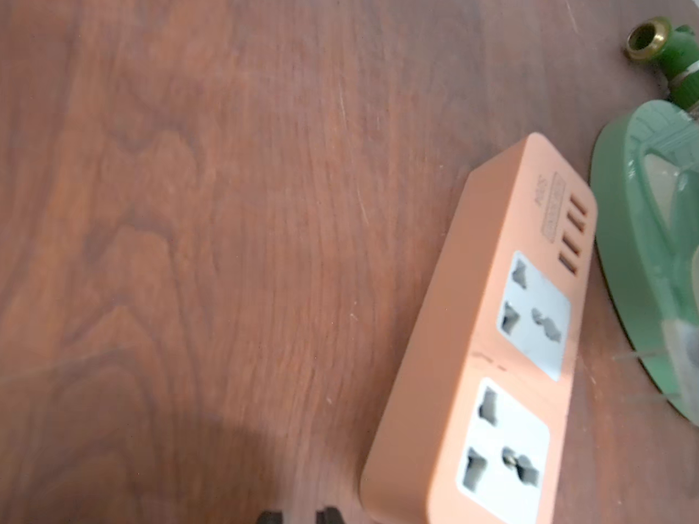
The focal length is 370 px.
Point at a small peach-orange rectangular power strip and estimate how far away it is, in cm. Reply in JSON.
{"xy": [462, 467], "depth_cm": 10.0}
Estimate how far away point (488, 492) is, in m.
0.102
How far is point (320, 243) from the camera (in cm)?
12.9
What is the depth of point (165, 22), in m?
0.119
